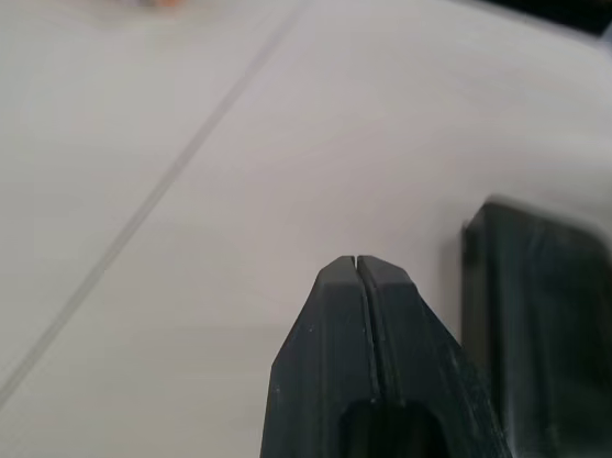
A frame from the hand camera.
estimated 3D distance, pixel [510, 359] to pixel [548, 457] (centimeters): 3.6
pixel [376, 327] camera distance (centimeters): 6.5
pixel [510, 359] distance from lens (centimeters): 16.7
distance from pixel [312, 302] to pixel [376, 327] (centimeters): 1.3
